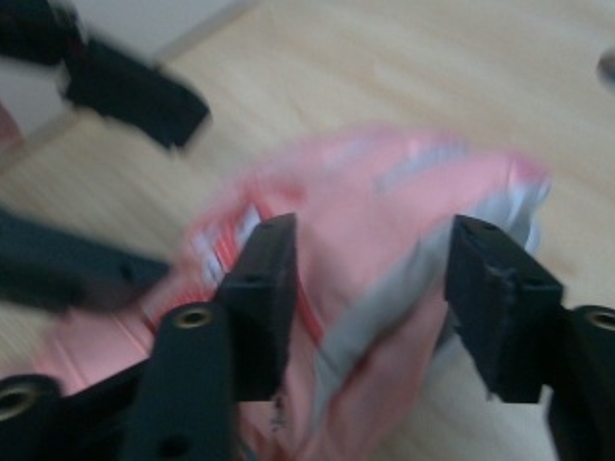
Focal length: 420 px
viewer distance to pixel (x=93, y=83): 12.8 centimeters
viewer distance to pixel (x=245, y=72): 28.3 centimeters
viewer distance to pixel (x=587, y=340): 5.9 centimeters
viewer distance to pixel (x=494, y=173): 12.3 centimeters
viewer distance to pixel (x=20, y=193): 24.0 centimeters
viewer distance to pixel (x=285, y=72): 28.1 centimeters
